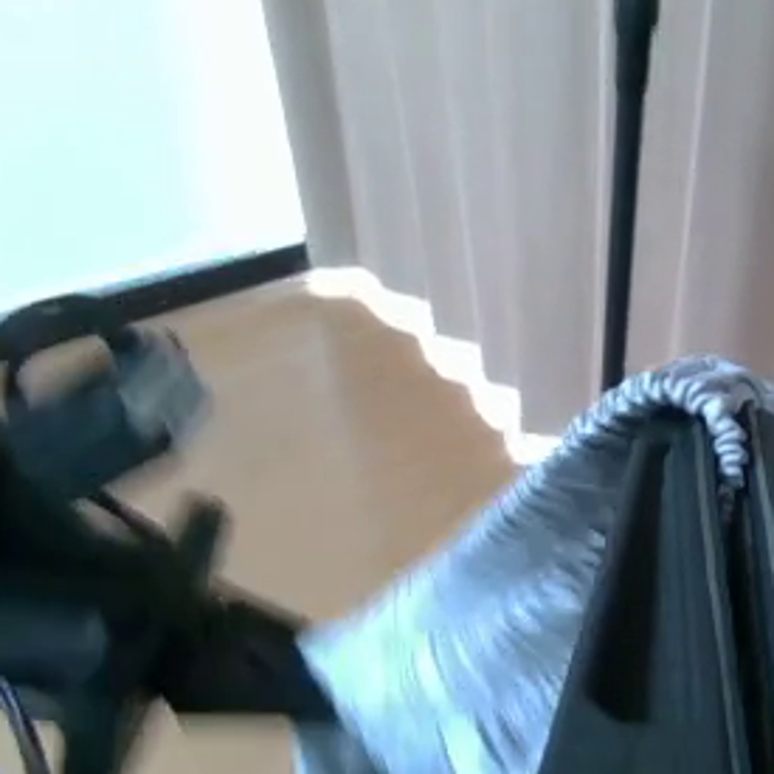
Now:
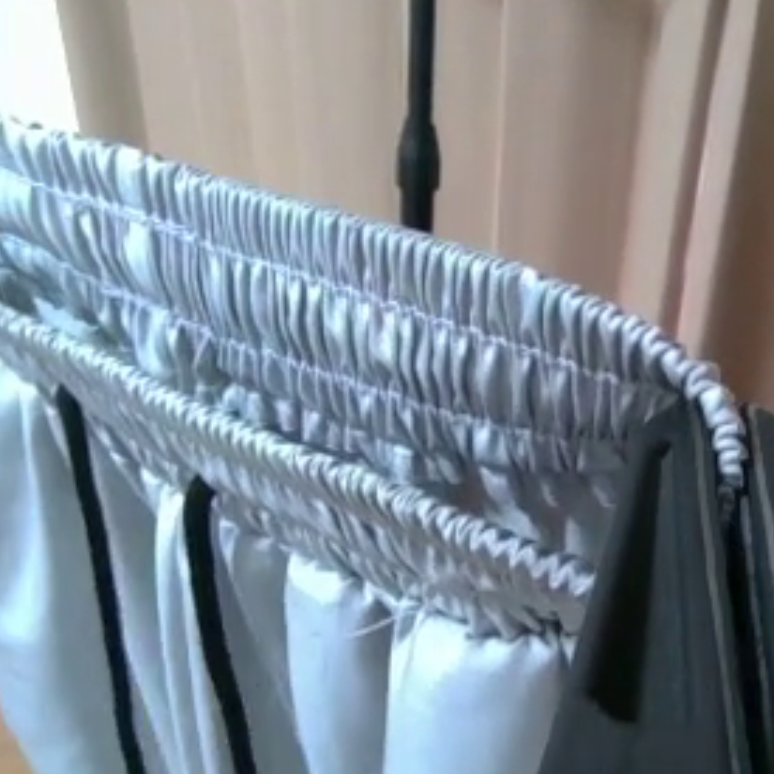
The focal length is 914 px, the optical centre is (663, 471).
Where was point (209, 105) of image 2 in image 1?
out of view
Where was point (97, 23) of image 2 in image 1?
out of view
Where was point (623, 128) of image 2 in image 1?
out of view
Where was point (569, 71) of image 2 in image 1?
out of view
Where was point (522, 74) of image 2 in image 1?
out of view
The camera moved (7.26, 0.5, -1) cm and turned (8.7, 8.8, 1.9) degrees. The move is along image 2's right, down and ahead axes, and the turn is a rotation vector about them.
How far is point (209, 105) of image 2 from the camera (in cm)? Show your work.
Match in image 1: out of view, so can't triangulate
Estimated depth ~ 104.1 cm
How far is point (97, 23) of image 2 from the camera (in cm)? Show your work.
Match in image 1: out of view, so can't triangulate
Estimated depth ~ 109.0 cm
